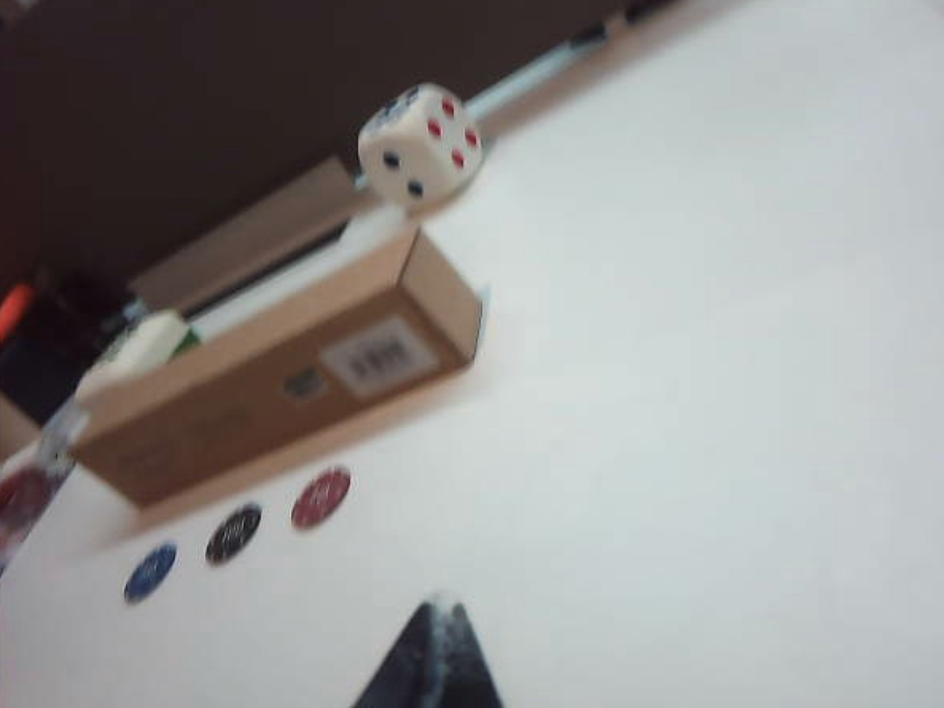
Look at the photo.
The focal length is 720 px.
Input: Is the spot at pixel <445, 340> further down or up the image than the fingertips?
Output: up
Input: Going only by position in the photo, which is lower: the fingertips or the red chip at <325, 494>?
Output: the fingertips
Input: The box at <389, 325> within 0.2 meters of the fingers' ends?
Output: no
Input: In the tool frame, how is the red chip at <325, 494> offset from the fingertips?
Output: left by 0.094 meters, down by 0.199 meters and forward by 0.220 meters
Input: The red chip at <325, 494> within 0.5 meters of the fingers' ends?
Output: yes
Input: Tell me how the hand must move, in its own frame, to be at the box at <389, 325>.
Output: left by 0.061 meters, down by 0.122 meters and forward by 0.268 meters
